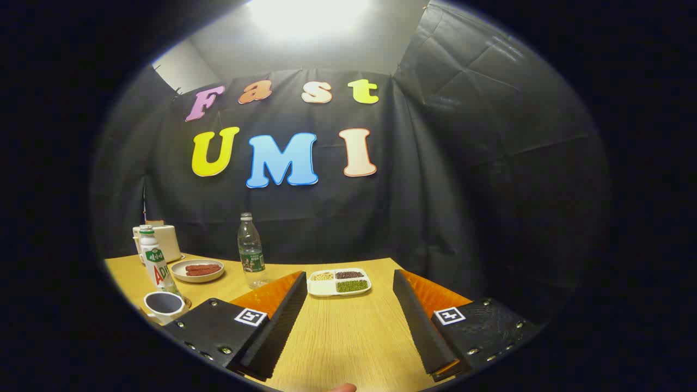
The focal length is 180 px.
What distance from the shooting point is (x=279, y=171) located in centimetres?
73.9

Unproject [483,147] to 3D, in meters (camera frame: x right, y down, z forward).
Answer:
(0.522, -0.258, 0.548)

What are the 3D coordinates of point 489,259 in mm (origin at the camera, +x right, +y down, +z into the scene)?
(529, 253, 516)

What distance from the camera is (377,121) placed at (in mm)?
861

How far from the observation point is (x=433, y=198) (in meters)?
0.73

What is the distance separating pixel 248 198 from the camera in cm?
69.6

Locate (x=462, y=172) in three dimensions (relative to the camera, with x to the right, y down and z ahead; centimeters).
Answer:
(46.1, -14.6, 64.8)

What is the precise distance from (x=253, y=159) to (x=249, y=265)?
581 millimetres

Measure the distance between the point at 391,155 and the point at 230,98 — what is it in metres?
1.07

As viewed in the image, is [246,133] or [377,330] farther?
[246,133]

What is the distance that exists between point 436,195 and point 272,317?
777 millimetres

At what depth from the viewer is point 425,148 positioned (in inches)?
30.39

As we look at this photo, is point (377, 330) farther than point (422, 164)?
No

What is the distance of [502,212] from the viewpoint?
488 mm

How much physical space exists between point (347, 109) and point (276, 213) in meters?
0.71

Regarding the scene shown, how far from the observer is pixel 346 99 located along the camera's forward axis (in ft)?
2.79

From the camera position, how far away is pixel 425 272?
0.72 meters

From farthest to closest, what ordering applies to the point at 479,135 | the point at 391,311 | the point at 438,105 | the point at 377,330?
the point at 438,105 → the point at 479,135 → the point at 391,311 → the point at 377,330

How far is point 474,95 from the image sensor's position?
0.49 metres

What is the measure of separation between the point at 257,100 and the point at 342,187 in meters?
0.78

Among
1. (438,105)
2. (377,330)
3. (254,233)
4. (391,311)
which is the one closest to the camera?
(377,330)

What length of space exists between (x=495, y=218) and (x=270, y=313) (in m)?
0.73

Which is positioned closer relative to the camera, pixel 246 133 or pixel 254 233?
pixel 254 233
